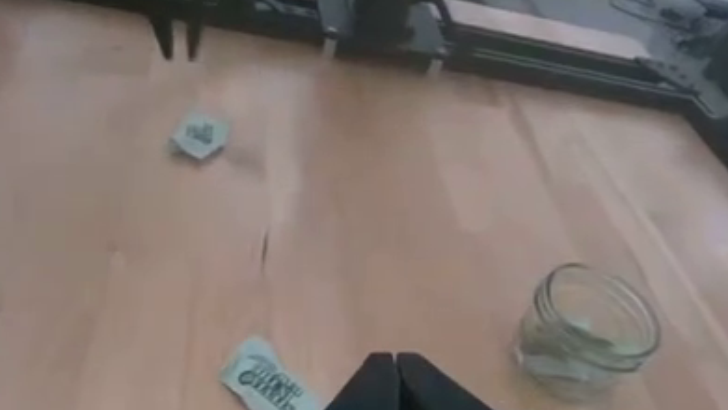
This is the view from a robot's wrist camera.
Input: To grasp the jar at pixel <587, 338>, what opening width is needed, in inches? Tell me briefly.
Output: The real-world width of the jar at pixel <587, 338> is close to 2.6in.
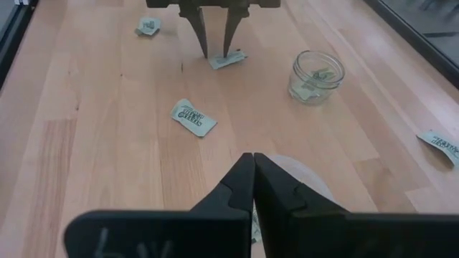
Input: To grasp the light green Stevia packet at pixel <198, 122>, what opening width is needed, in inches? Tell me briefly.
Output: The real-world width of the light green Stevia packet at pixel <198, 122> is close to 1.1in.
